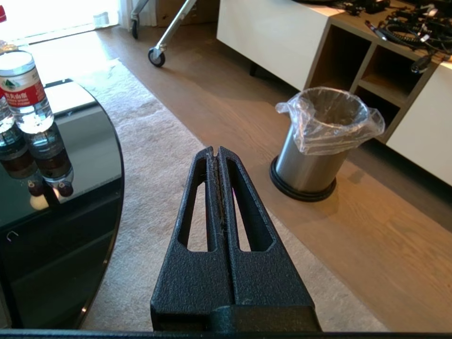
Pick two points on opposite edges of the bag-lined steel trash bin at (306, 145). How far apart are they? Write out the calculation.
Physical size ≈ 36.6 cm
Endpoints: (274, 184), (350, 94)
Size in pixels = √((350 − 274)² + (184 − 94)²) = 118 px
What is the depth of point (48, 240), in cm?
40.3
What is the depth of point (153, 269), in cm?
84.8
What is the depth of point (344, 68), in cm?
126.0
